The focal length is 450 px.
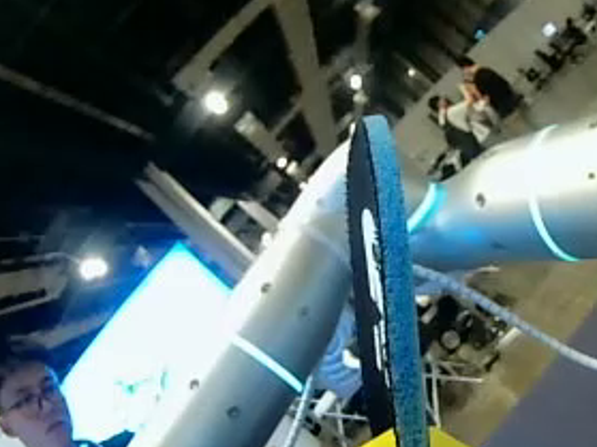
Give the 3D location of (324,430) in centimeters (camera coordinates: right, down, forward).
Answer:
(19.3, 220.2, 447.2)

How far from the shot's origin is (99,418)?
169.1 cm

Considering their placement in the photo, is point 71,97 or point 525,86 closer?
point 71,97

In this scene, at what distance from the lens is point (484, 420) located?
2250 millimetres

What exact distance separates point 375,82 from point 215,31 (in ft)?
10.135

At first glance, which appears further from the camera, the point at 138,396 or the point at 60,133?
the point at 60,133

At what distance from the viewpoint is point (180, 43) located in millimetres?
5617

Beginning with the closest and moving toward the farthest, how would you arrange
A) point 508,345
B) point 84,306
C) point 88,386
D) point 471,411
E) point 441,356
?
point 88,386 < point 471,411 < point 508,345 < point 441,356 < point 84,306

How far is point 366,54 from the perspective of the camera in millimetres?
7416

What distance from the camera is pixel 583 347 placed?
0.764m

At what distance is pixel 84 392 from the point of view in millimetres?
1703

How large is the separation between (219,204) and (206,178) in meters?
0.478

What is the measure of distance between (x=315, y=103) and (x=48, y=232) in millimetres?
4696

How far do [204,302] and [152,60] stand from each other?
15.269 feet

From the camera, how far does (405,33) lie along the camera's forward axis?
7.477m

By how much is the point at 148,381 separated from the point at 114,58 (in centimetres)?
459.7

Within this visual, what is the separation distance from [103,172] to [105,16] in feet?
7.474

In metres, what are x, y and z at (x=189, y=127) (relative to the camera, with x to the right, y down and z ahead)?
(-1.721, -1.466, 6.715)

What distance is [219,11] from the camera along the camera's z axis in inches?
220.92

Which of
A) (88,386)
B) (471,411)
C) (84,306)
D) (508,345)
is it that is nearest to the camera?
(88,386)

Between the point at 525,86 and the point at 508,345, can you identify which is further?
the point at 525,86

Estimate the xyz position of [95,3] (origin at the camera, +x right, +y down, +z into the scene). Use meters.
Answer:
(-2.457, -2.467, 4.332)

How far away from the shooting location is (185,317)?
6.092ft
